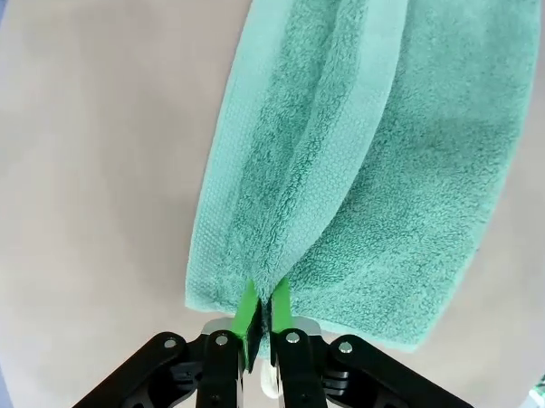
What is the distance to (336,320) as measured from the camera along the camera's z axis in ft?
0.60

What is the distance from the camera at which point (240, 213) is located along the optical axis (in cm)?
16.9

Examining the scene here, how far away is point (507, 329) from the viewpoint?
0.736 feet

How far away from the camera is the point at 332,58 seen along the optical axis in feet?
0.47

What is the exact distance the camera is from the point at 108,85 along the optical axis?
0.15m

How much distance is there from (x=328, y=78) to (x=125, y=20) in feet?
0.35

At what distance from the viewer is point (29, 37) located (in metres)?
0.13

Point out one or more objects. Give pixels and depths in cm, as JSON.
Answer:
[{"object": "towel", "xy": [368, 169], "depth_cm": 16.3}]

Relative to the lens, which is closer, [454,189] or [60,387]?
[454,189]

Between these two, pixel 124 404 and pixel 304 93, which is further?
pixel 304 93

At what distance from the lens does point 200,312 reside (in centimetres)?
18.6

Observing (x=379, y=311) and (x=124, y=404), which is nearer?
(x=124, y=404)

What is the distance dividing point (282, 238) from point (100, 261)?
10.7 cm

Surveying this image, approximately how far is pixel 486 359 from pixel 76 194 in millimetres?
347

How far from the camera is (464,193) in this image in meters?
0.17

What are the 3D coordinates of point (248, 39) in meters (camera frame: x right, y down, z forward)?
(-0.011, -0.080, 0.145)

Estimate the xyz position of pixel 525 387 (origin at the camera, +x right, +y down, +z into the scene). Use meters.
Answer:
(0.311, 0.221, 0.267)

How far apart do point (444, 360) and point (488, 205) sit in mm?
138
